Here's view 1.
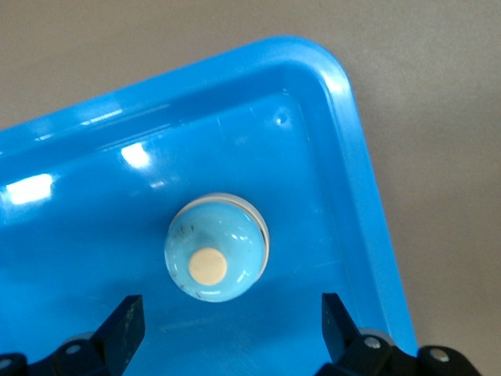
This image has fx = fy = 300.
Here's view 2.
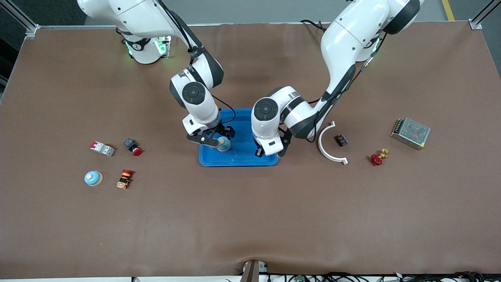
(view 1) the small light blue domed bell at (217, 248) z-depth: 0.160 metres
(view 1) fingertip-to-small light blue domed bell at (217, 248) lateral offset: left 0.008 metres
